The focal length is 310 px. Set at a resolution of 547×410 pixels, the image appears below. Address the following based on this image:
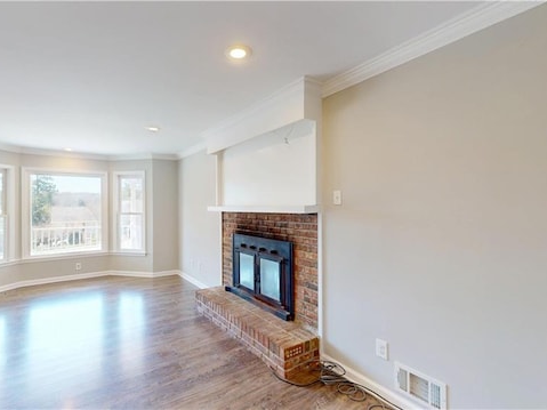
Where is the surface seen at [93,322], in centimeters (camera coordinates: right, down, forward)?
(-210, 137, 338)

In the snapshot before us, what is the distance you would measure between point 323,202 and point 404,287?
0.88 m

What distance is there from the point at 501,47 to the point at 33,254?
6.44 metres

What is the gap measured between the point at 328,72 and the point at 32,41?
6.42 feet

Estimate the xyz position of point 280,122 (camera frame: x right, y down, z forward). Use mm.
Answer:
(49, -734, 2761)

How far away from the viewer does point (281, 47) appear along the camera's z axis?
1951 mm

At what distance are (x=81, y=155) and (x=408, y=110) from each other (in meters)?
5.47

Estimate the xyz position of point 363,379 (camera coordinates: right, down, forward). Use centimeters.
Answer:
(66, 130, 235)

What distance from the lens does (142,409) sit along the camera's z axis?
200 cm

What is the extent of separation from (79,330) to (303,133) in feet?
10.3

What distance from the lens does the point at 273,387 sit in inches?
91.5

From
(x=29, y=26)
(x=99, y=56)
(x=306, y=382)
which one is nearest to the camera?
(x=29, y=26)

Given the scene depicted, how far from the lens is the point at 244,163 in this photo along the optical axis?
3668 millimetres

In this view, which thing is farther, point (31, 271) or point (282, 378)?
point (31, 271)

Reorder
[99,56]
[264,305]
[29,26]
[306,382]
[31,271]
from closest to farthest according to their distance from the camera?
1. [29,26]
2. [99,56]
3. [306,382]
4. [264,305]
5. [31,271]

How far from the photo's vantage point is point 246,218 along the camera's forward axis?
3.82m

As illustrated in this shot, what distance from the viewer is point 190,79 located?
235 cm

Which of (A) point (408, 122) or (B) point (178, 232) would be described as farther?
(B) point (178, 232)

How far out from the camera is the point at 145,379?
91.8 inches

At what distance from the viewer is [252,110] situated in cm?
308

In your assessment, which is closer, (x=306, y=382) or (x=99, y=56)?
(x=99, y=56)

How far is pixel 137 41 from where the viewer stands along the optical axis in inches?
69.9

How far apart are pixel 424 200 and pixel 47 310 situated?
4.46m
